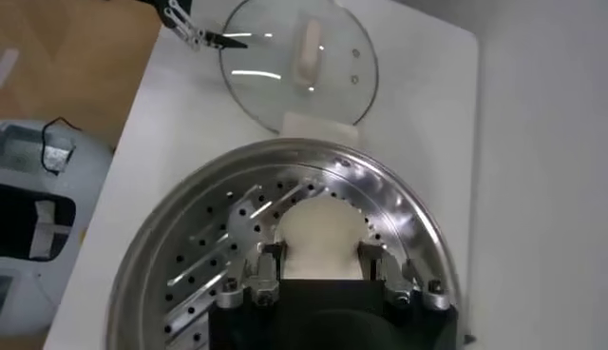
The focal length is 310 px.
Operator: Tell me which of the surface at x=565, y=92 and the surface at x=169, y=325 sits nearer to the lens. Answer in a sentence.
Robot: Measured from the camera, the closer of the surface at x=565, y=92 and the surface at x=169, y=325 is the surface at x=169, y=325.
Operator: i need the depth for the perforated floor located at x=204, y=252
Answer in a sentence.
Robot: The range from the camera to the perforated floor located at x=204, y=252 is 12.0 inches.
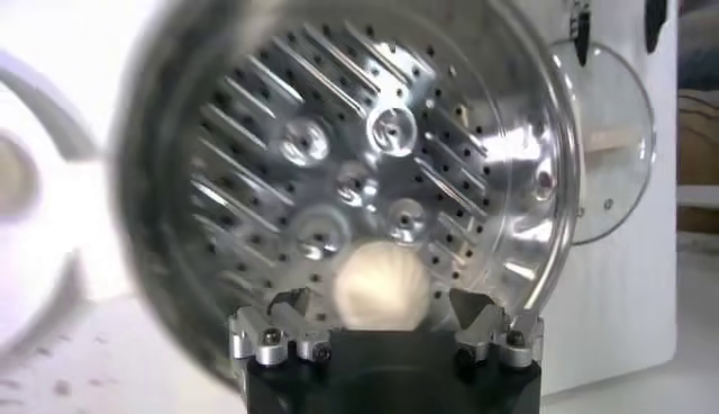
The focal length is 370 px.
Operator: Tell me which of the surface at x=629, y=123 and the surface at x=343, y=207 sits nearer to the lens. Answer in a sentence.
Robot: Measured from the camera, the closer of the surface at x=629, y=123 and the surface at x=343, y=207 is the surface at x=343, y=207.
Operator: i need the depth for the surface at x=126, y=149
Answer in a sentence.
Robot: The range from the camera to the surface at x=126, y=149 is 7.5 inches.
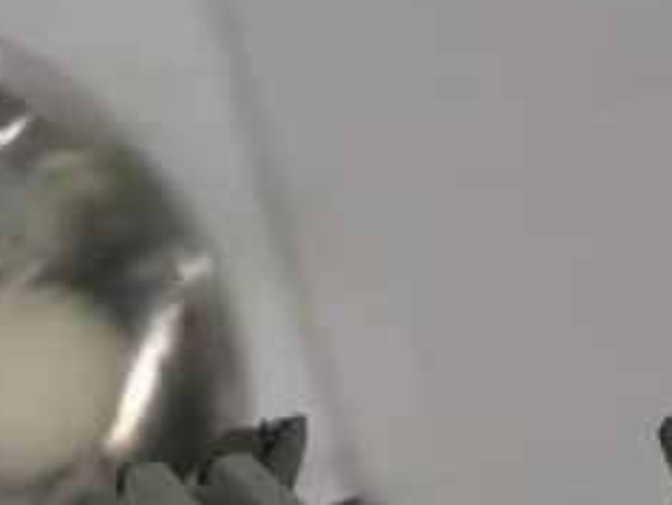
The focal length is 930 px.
Operator: Tell me which of the surface at x=670, y=177 and the surface at x=537, y=69 sits nearer to the lens. Answer in a sentence.
Robot: Measured from the camera, the closer of the surface at x=670, y=177 and the surface at x=537, y=69 is the surface at x=670, y=177.
Operator: i need the depth for the surface at x=560, y=117
Answer in a sentence.
Robot: The range from the camera to the surface at x=560, y=117 is 21.3 inches.
